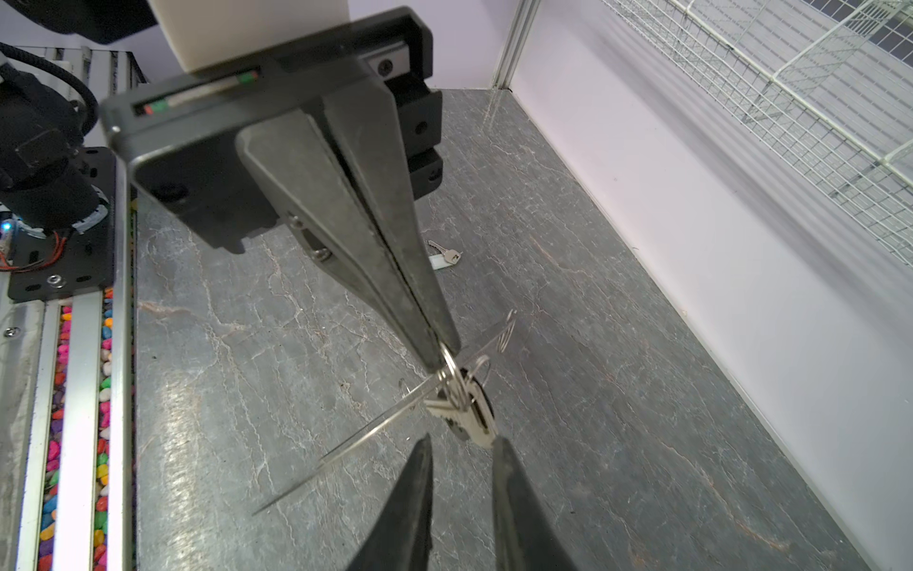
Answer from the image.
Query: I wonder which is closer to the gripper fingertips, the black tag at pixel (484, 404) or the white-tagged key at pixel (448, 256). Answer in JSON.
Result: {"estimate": "black tag"}
